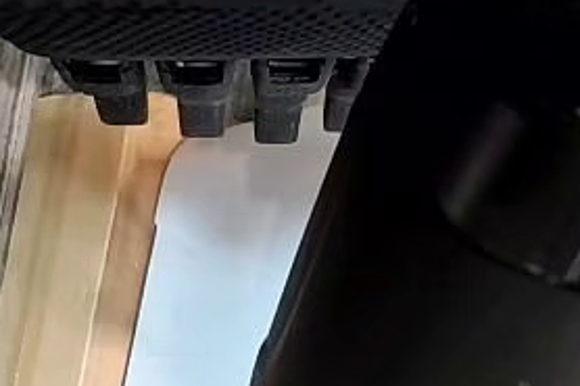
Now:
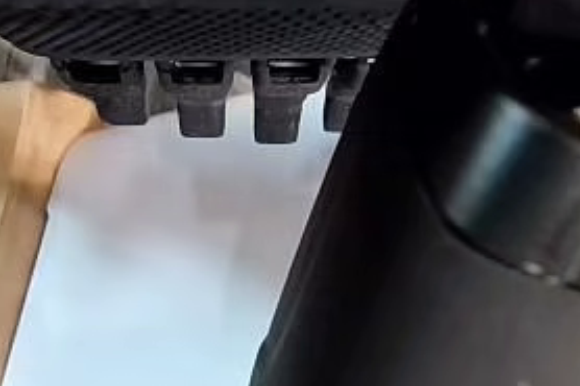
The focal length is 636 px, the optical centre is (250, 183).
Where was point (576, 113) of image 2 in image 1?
on the gripper
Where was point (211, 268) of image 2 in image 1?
hidden
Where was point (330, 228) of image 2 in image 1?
on the gripper
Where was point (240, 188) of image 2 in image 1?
hidden
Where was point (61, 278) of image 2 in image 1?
[177, 292]
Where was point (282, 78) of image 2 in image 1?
on the gripper
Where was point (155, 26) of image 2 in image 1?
on the gripper
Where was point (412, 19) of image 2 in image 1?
on the gripper
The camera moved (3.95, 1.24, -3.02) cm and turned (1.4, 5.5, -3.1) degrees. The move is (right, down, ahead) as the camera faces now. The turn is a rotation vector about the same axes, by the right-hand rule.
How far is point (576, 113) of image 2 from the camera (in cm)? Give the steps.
Match in image 1: it moves with the camera, so can't triangulate
Depth ≈ 5.5 cm
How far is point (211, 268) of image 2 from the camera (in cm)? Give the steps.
Match in image 1: hidden, so can't triangulate
Depth ≈ 32.5 cm
